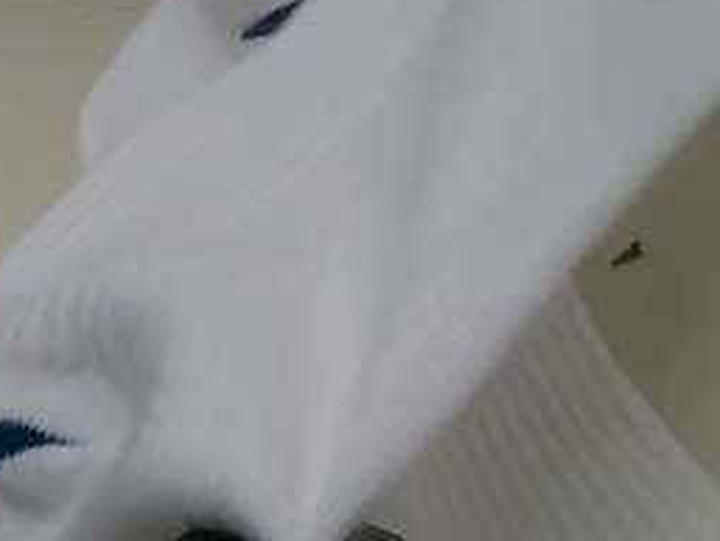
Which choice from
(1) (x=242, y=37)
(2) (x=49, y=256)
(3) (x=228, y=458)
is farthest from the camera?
(1) (x=242, y=37)

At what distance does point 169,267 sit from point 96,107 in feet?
0.384

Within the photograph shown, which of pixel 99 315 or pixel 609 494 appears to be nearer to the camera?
pixel 99 315

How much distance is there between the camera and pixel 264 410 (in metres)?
0.097

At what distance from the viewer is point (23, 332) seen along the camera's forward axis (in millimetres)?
117

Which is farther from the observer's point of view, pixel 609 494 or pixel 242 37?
pixel 242 37

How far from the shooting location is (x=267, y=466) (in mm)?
91

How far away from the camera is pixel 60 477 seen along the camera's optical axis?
0.103m

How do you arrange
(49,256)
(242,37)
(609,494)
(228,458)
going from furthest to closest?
(242,37), (609,494), (49,256), (228,458)

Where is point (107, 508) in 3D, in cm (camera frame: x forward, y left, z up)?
(9.6, 2.3, -2.1)

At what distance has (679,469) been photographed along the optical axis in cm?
17.6

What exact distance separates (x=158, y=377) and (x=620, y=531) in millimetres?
90

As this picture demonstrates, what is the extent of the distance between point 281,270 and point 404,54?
1.87 inches

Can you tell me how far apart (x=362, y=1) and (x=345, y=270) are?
6.2cm

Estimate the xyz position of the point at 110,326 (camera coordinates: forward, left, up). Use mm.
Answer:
(112, 26, -6)

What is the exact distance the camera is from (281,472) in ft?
0.298

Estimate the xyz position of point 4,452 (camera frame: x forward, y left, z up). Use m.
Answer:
(0.107, 0.036, -0.018)

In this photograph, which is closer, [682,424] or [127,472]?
[127,472]

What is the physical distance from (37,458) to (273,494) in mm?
30

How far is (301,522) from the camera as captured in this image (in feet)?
0.281

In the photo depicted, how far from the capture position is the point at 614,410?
178mm

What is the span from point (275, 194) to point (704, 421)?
8.8cm

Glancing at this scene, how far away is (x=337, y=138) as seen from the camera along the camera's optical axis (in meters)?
0.141
